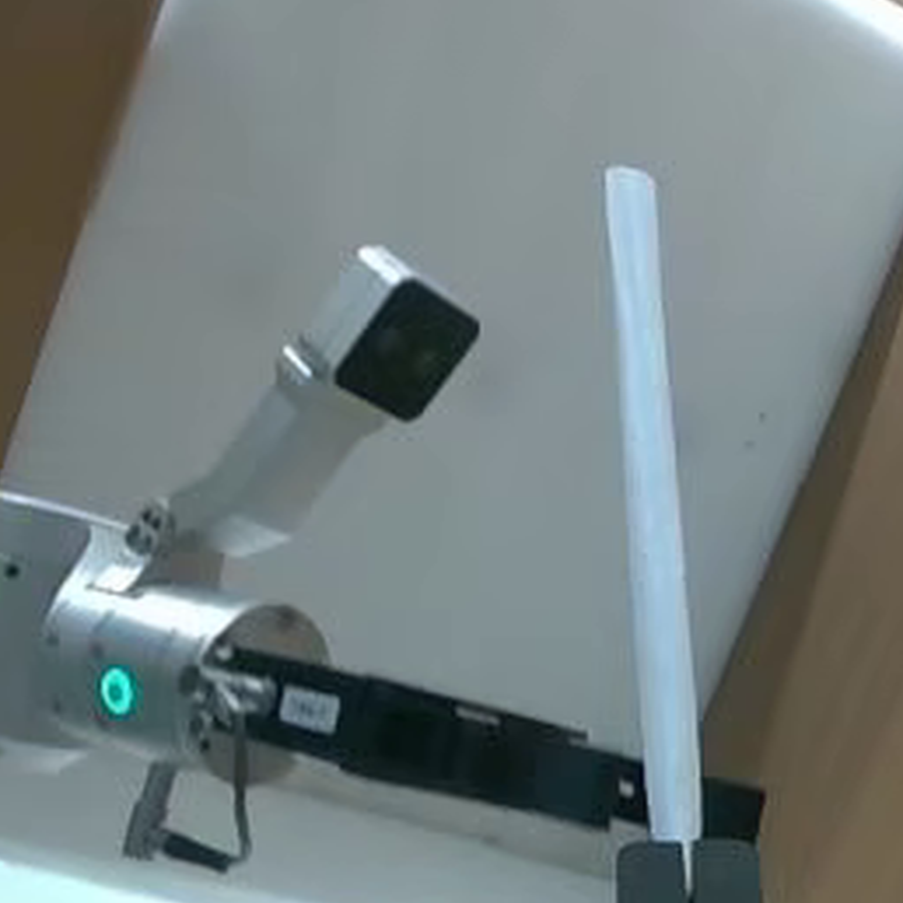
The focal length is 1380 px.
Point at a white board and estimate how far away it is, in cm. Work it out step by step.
Location: (439, 12)
Edge pixels: (135, 97), (835, 393)
Span in pixels = sqrt((835 - 135)**2 + (393 - 97)**2) = 760 px
Physical span ~ 49.7 cm
Depth = focal length * physical span / span in pixels = 1380 * 49.7 / 760 = 90.2 cm
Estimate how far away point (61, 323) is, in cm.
83.2
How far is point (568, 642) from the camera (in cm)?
97.1
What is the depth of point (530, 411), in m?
0.924
